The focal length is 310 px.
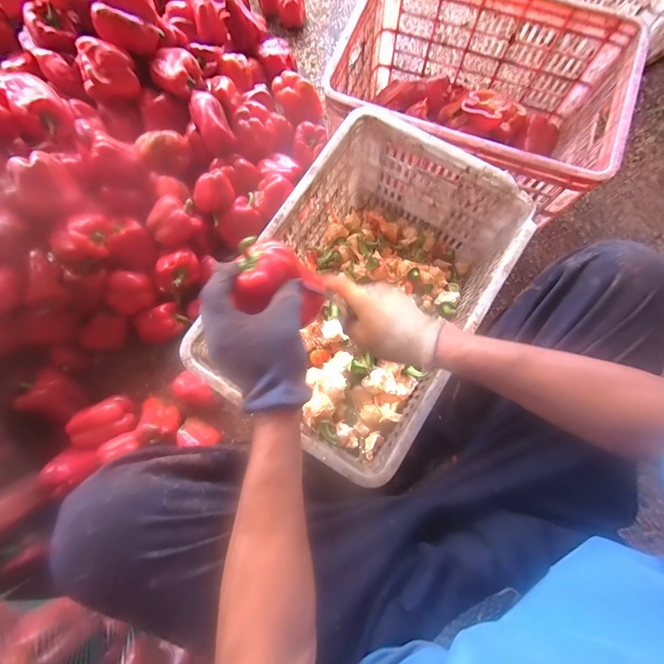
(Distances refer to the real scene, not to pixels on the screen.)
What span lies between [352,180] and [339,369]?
0.41 meters

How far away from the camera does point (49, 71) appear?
64.0cm

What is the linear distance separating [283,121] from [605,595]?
906mm

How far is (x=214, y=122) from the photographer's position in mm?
672

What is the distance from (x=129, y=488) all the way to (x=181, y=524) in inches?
2.21

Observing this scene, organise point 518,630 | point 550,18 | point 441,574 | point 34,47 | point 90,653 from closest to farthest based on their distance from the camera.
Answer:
point 518,630 → point 441,574 → point 90,653 → point 550,18 → point 34,47

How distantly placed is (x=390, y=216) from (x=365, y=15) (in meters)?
0.36

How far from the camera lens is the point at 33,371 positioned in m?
0.66

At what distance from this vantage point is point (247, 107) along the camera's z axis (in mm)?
716

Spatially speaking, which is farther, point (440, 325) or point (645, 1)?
point (645, 1)

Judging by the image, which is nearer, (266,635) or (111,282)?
(266,635)

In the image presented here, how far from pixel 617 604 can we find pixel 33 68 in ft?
3.91

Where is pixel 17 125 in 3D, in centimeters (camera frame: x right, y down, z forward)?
(-56.7, -37.1, 56.3)

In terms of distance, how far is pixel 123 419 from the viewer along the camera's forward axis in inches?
26.42

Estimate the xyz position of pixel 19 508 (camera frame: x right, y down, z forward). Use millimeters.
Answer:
(-608, 343, 610)

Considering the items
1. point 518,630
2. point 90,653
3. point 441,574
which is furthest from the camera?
point 90,653

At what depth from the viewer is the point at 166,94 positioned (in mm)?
670

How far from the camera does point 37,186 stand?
1.738ft

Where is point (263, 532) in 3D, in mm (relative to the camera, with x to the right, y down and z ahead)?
(-59, 171, 267)

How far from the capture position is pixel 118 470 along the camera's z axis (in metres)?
0.29

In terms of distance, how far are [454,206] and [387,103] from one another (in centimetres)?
32.8

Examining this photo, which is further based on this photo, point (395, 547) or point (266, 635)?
point (395, 547)

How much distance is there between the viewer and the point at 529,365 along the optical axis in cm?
30.6
